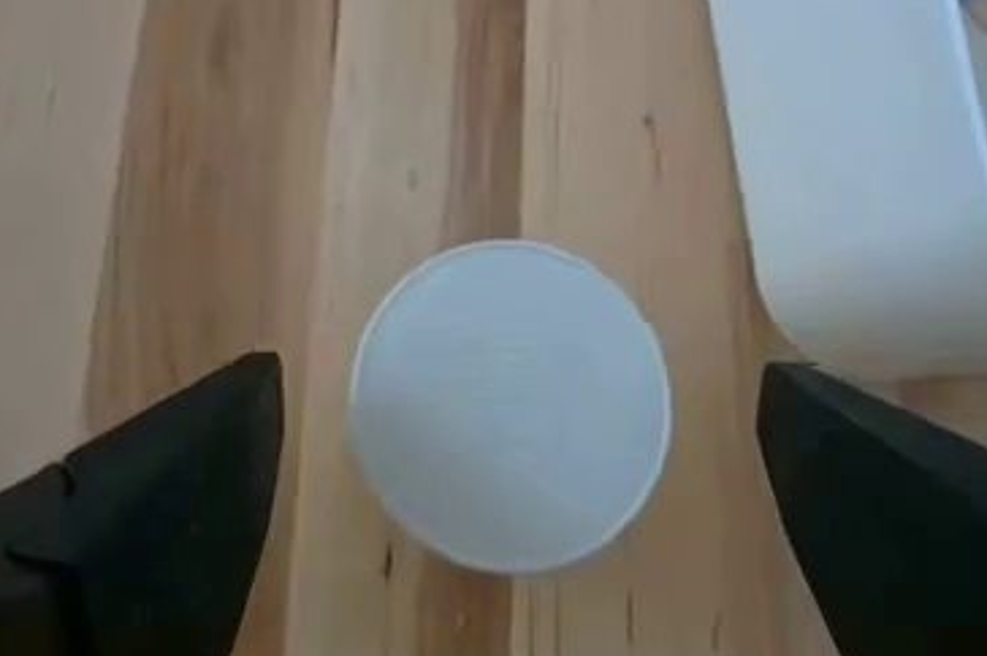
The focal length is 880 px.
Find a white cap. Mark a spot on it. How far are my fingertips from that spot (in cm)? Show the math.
Where the fingertips would meet: at (537, 406), depth ≈ 11.0 cm
White cap: at (513, 405), depth ≈ 12.6 cm
Ahead = object depth − fingertip depth = 12.6 − 11.0 = 1.6 cm
Right of the fingertips ≈ -0.2 cm
Down from the fingertips ≈ 0.3 cm
Straight-line distance = √(ahead² + right² + down²) = √(1.6² + (-0.2)² + 0.3²) = 1.6 cm
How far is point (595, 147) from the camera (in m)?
0.213
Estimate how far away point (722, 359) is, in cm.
20.3
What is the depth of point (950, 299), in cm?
14.7
